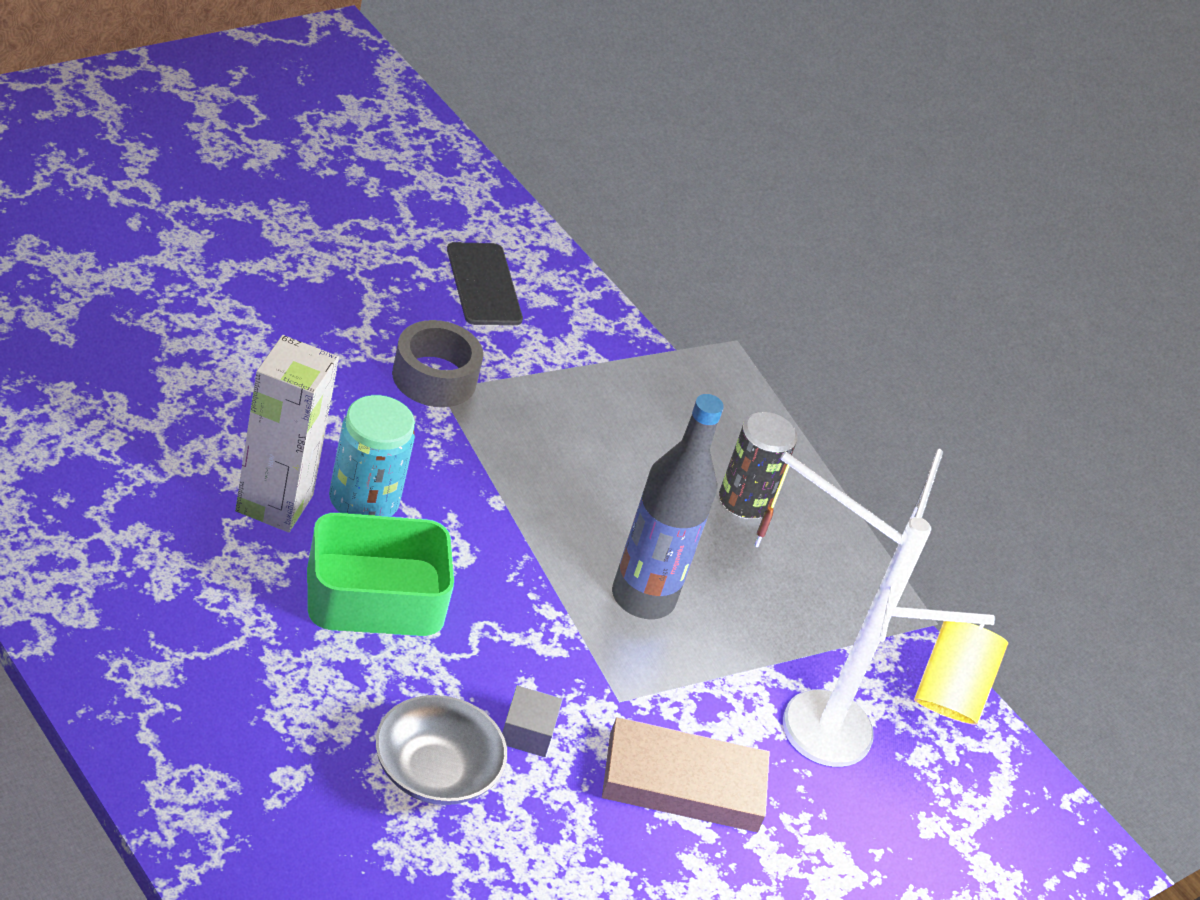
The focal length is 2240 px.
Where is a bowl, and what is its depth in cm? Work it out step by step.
Location: (440, 749)
Edge pixels: (377, 750), (506, 750)
Span in the image = 506 - 377 = 129 px
True span ≈ 13.3 cm
Distance = focal length · true span / span in the image = 2240 · 13.3 / 129 = 230.9 cm
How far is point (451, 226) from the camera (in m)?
2.963
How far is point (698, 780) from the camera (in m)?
2.338
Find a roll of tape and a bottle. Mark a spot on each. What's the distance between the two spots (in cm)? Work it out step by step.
Roll of tape: at (433, 380), depth ≈ 267.5 cm
Bottle: at (670, 519), depth ≈ 242.1 cm
Difference across the image ≈ 31.7 cm
Depth difference = 267.5 - 242.1 = 25.4 cm
Distance = √(difference across the image² + depth difference²) = √(31.7² + 25.4²) = 40.6 cm
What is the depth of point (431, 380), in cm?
267.6
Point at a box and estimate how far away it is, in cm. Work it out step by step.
Location: (285, 432)
Edge pixels: (248, 426), (322, 440)
Span in the image = √((322 - 248)² + (440 - 426)²) = 75 px
True span ≈ 8.5 cm
Distance = focal length · true span / span in the image = 2240 · 8.5 / 75 = 253.9 cm
